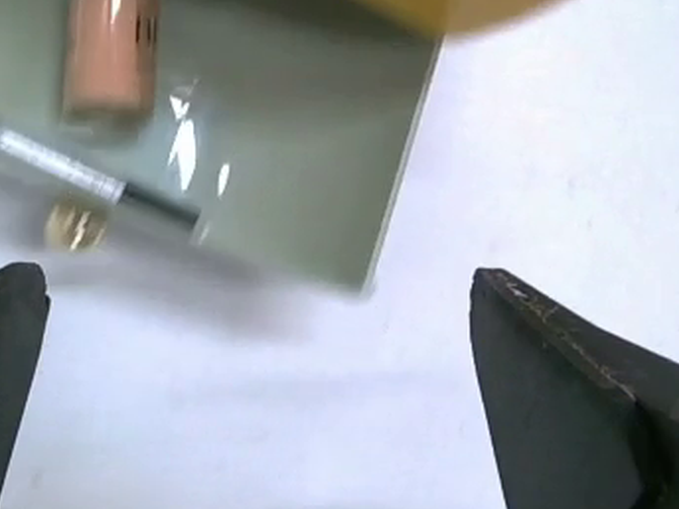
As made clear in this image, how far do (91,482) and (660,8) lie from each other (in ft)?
1.496

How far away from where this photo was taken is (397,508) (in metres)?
0.415

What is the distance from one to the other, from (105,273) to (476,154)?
0.718 ft

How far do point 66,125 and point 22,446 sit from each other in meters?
0.139

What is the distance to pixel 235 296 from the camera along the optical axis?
371 mm

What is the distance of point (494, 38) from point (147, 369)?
0.272 m

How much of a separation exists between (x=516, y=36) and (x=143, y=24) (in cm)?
25.0

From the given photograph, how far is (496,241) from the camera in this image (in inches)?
17.70

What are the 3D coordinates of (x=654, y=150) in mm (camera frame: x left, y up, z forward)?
(-204, 68, 515)

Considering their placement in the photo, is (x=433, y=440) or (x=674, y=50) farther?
(x=674, y=50)

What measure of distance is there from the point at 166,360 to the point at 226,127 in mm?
113

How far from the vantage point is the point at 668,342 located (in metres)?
0.516

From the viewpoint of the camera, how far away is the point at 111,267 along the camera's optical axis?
0.343 metres

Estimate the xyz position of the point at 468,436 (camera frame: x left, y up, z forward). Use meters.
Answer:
(-0.070, -0.099, 0.437)

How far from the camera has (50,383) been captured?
12.96 inches

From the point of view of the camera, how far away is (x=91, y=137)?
337 millimetres

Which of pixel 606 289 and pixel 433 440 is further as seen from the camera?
pixel 606 289

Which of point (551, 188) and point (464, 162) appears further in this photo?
point (551, 188)

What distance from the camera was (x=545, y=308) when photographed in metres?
0.120

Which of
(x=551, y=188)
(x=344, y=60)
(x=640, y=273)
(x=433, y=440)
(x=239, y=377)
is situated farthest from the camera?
(x=640, y=273)

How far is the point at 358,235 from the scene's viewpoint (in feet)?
1.029

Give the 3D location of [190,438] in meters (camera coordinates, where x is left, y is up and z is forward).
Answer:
(0.069, -0.085, 0.360)

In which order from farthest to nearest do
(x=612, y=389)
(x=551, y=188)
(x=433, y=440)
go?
(x=551, y=188) → (x=433, y=440) → (x=612, y=389)
